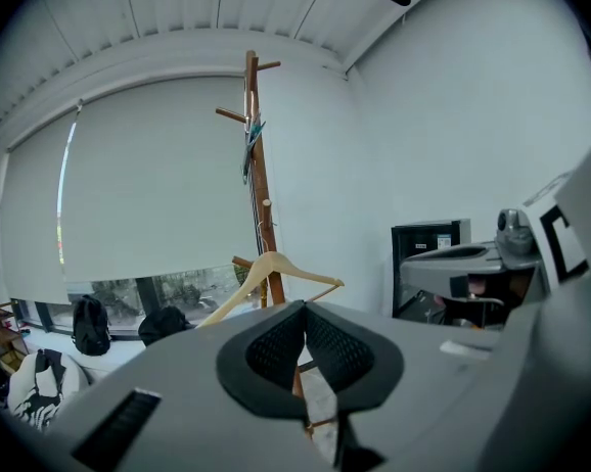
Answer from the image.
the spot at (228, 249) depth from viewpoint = 103.3cm
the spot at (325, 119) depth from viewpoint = 103.5cm
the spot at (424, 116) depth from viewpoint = 71.2cm
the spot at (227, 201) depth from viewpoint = 101.6cm
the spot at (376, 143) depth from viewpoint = 112.0cm
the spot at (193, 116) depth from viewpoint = 87.9cm
